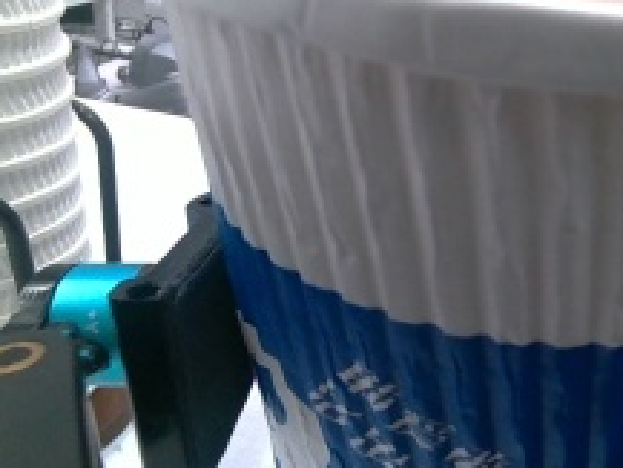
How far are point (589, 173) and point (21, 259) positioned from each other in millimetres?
212

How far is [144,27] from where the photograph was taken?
2.98 m

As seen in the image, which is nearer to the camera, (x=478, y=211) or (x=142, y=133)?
(x=478, y=211)

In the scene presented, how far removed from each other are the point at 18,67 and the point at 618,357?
0.680 ft

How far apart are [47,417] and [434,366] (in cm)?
3.7

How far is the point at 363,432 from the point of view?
0.07 m

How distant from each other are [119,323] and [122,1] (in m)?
3.58

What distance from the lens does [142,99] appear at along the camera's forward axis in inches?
79.37

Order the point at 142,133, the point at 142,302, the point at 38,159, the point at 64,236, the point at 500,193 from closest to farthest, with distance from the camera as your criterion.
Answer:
1. the point at 500,193
2. the point at 142,302
3. the point at 38,159
4. the point at 64,236
5. the point at 142,133

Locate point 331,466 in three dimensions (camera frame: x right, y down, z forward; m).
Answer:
(0.003, 0.029, 0.080)

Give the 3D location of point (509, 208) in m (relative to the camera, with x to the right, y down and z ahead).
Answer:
(0.016, -0.002, 0.050)

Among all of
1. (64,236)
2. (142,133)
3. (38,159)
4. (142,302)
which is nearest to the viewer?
(142,302)

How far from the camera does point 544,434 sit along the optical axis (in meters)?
0.06

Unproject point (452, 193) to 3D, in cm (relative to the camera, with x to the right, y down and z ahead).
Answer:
(1.2, -0.3, 5.1)

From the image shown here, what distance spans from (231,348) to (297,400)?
0.01 metres

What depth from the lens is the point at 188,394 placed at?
0.264 feet

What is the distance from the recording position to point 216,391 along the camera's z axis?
0.09 m

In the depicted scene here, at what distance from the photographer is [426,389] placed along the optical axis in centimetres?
6.4

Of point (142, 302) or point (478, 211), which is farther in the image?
point (142, 302)

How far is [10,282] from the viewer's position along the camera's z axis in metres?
0.24

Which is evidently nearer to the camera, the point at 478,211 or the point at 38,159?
the point at 478,211

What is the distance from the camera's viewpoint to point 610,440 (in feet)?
0.21

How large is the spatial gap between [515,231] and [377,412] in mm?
29
